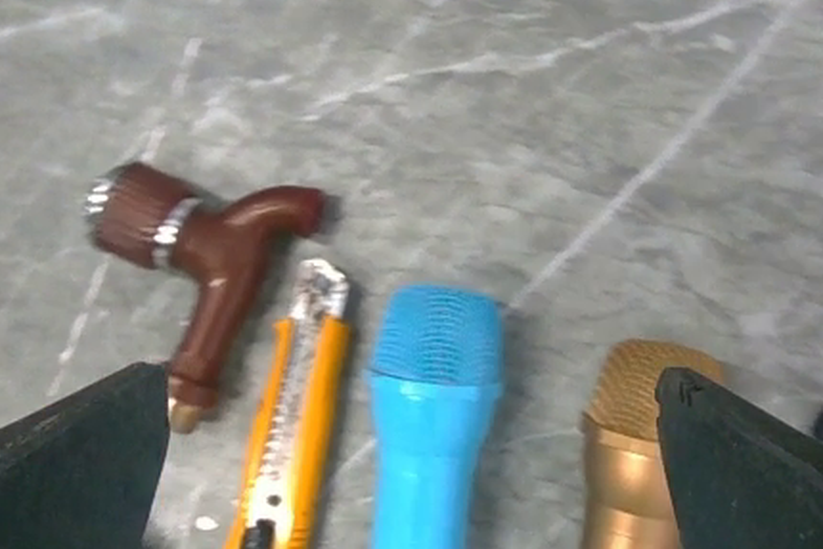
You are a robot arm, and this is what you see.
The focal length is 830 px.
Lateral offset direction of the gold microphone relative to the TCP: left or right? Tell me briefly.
It's right for the gold microphone.
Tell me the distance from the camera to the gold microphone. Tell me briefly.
I'd estimate 27.2 cm.
